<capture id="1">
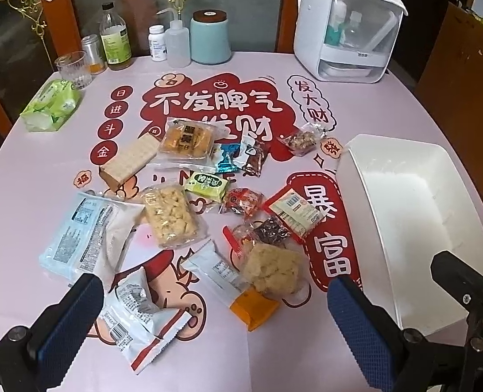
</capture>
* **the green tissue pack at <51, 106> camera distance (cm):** 49.1
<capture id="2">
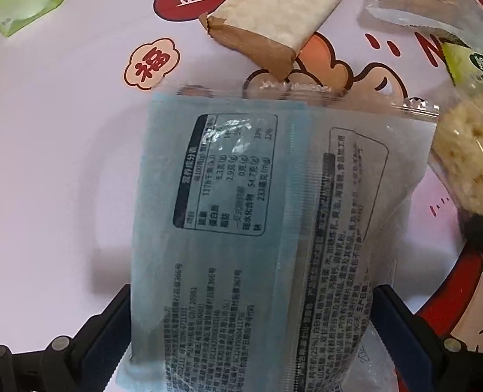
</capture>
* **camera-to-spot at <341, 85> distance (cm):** 12.6
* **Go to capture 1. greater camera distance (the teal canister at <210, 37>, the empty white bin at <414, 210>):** teal canister
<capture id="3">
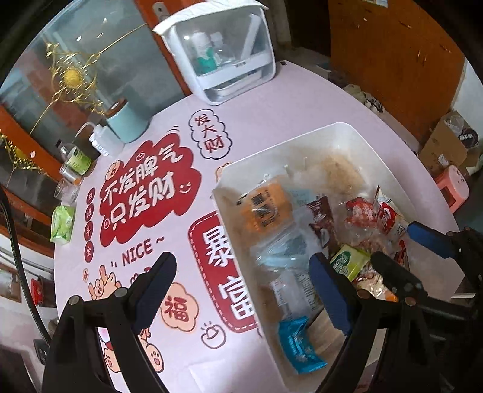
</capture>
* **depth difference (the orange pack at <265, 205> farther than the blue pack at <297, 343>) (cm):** 9.8
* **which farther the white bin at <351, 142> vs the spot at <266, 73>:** spot at <266, 73>
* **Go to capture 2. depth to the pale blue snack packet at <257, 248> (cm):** 8.4
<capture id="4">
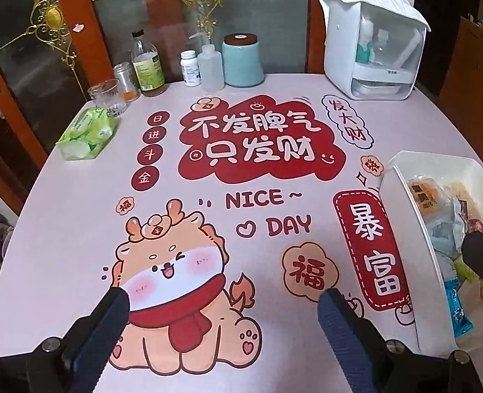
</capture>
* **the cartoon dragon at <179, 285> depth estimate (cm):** 34.0
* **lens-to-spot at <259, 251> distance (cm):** 37.1
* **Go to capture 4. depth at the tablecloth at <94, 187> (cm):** 46.9
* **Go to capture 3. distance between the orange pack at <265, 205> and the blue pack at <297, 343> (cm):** 18.1
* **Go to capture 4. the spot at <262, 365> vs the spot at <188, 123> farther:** spot at <188, 123>
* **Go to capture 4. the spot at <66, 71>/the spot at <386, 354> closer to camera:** spot at <386, 354>
